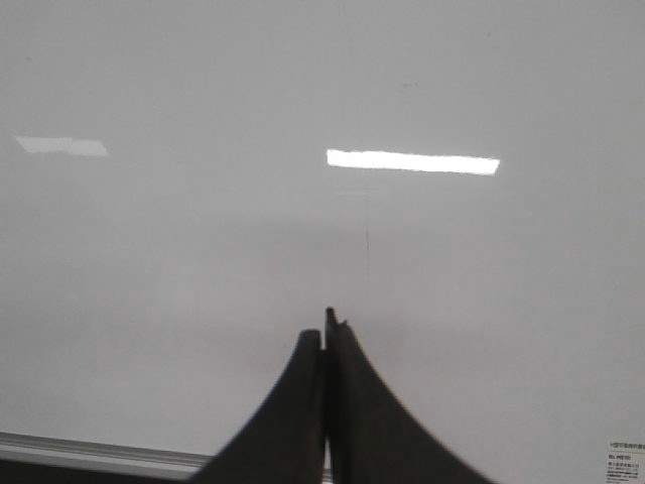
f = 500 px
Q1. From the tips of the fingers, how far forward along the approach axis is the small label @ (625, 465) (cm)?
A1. 14.6 cm.

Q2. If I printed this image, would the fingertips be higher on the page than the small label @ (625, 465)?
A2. Yes.

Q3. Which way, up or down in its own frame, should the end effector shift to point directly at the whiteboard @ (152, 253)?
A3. Down.

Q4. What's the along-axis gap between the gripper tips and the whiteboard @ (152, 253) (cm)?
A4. 20.4 cm.

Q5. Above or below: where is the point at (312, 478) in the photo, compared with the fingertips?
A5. Below.

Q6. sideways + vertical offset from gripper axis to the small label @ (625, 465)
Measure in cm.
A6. Right 18.9 cm; down 17.8 cm.

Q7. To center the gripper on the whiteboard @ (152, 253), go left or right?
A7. Left.

